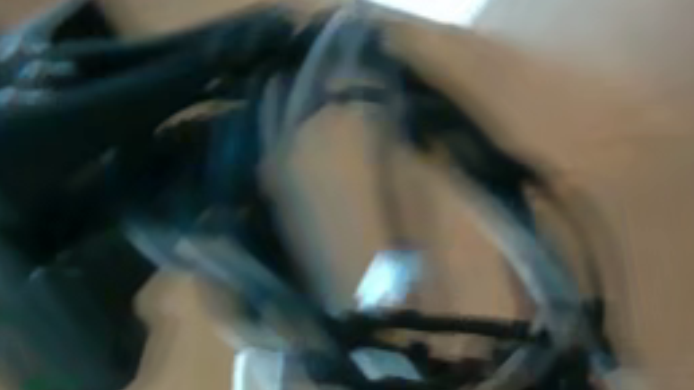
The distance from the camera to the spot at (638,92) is 49.6 cm.
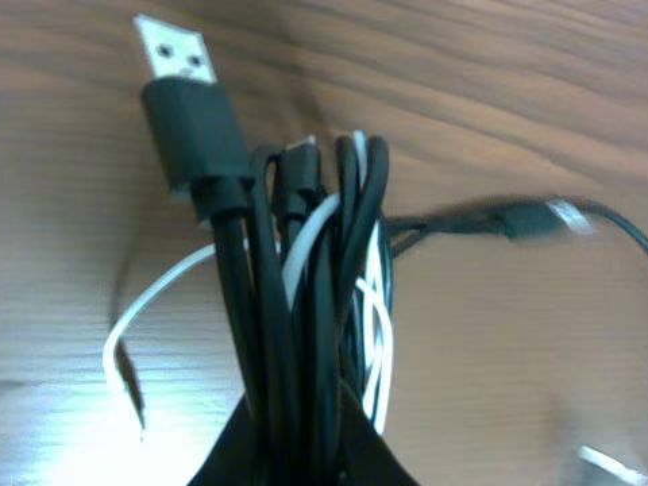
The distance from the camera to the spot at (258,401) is 7.1 cm.
